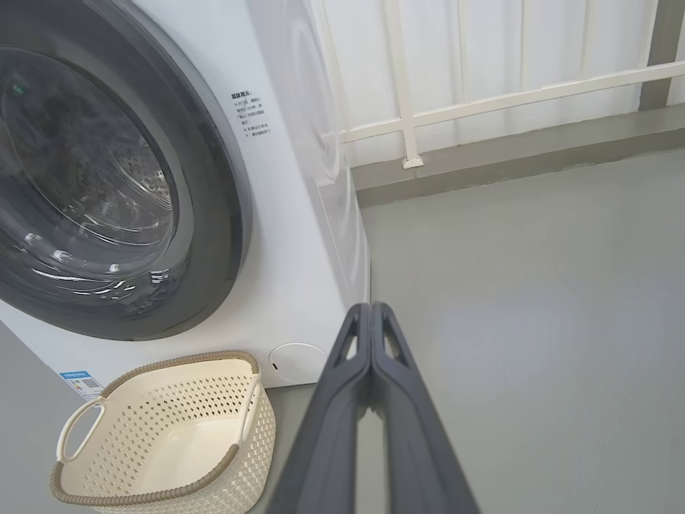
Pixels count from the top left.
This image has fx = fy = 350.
**Question:** quick check: the surface at (429, 268) or the surface at (591, 52) closer to cam?
**Answer:** Between the surface at (429, 268) and the surface at (591, 52), the one that comes first in depth is the surface at (429, 268).

**Question:** I want to know how far the surface at (73, 122) is from the camera. A rough figure will do.
**Answer:** From where the picture was taken, the surface at (73, 122) is about 42 centimeters away.

**Question:** Report the depth value at the surface at (76, 196). A rough figure will do.
**Answer:** In camera coordinates, the surface at (76, 196) has a depth of 49 centimeters.

**Question:** Next: depth of the surface at (424, 38) minus depth of the surface at (262, 193). A rough figure will do.
**Answer:** The distance from the camera to the surface at (424, 38) minus the distance to the surface at (262, 193) comes out to 61 centimeters.

**Question:** Work out how far the surface at (547, 405) is from the surface at (591, 52). A rough figure will do.
**Answer:** The distance of the surface at (547, 405) from the surface at (591, 52) is about 114 centimeters.

